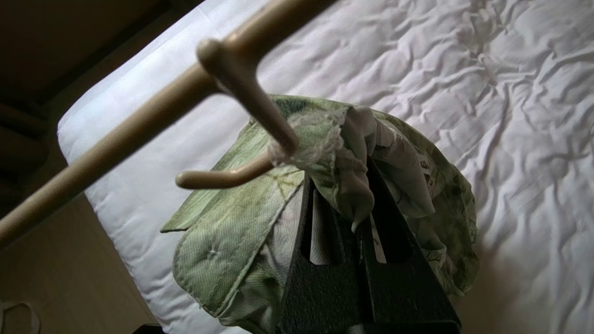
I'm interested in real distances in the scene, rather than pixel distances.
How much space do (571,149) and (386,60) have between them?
342 mm

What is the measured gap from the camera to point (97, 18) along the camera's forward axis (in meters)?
1.414

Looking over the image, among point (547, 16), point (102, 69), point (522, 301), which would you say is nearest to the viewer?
point (522, 301)

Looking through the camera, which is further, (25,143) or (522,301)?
(25,143)

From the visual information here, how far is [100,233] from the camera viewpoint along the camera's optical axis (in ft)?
4.027

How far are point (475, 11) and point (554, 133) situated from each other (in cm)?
26.9

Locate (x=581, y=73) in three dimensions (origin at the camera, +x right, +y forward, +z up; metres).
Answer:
(0.495, 0.564, 0.164)

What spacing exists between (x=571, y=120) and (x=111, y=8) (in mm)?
1612

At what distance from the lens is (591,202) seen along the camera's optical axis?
1.645ft

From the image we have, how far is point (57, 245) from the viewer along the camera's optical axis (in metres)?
1.241

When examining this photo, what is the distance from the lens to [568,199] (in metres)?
0.508

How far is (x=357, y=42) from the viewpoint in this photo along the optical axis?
0.639m

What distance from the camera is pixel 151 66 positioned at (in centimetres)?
68.8

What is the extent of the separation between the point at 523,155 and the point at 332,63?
0.363m

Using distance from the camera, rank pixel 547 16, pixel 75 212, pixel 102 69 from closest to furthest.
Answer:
1. pixel 547 16
2. pixel 75 212
3. pixel 102 69

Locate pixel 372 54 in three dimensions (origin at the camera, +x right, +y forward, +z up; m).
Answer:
(0.139, 0.628, 0.208)

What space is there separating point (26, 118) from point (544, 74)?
5.216 feet

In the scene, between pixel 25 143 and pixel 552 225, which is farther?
pixel 25 143

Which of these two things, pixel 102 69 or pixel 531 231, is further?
pixel 102 69

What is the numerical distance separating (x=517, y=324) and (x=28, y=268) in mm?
1482

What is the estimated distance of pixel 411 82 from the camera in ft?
1.977

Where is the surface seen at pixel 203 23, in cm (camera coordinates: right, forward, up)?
(-18.9, 70.2, 29.1)

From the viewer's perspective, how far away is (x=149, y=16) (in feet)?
5.150
